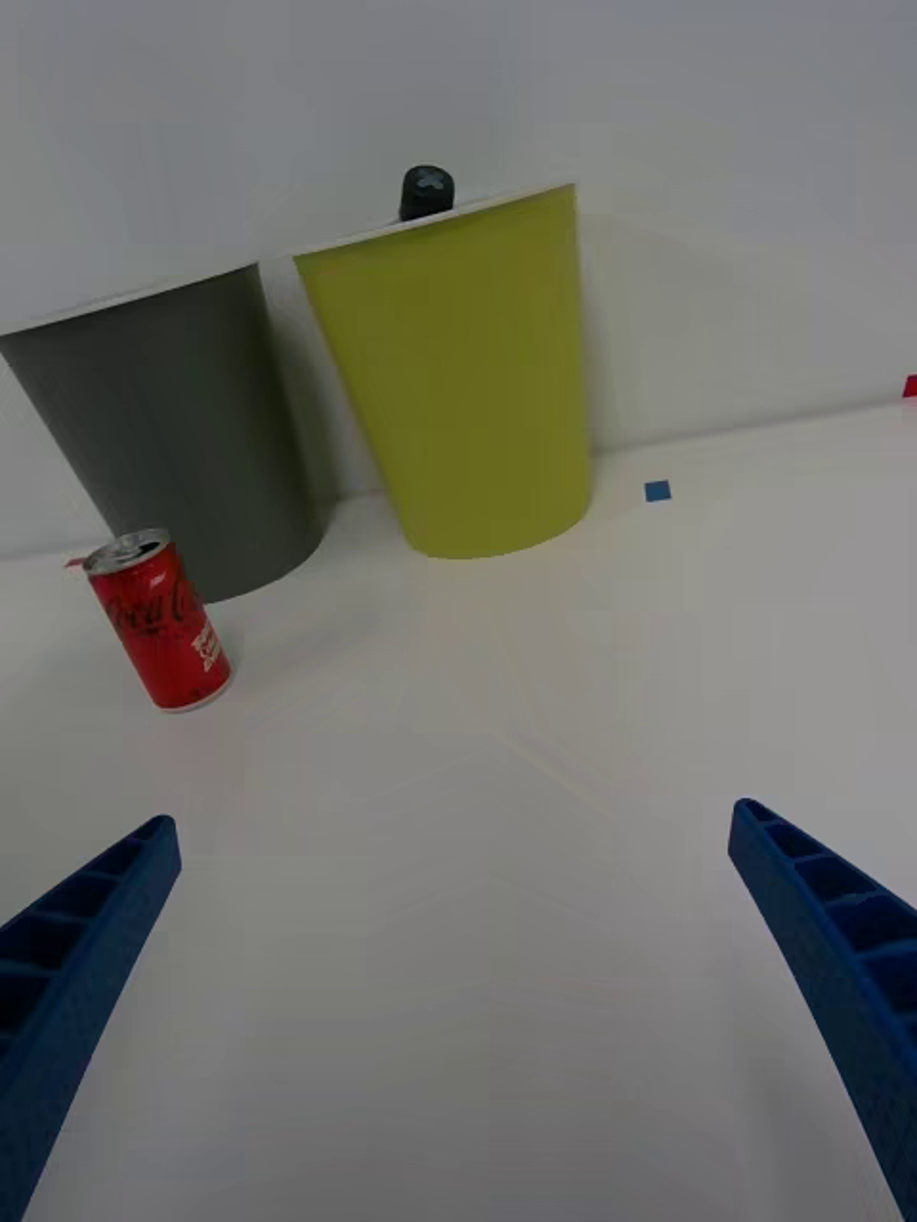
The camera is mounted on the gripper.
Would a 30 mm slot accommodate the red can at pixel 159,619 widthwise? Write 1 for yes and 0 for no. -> 0
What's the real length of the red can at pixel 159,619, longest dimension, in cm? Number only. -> 11.1
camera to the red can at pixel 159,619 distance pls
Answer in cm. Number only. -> 43.6
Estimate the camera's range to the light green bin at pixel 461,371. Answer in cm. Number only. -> 47.9
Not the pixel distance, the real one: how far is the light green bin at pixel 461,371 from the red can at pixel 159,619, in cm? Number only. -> 24.1
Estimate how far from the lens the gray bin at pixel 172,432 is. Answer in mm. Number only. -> 526
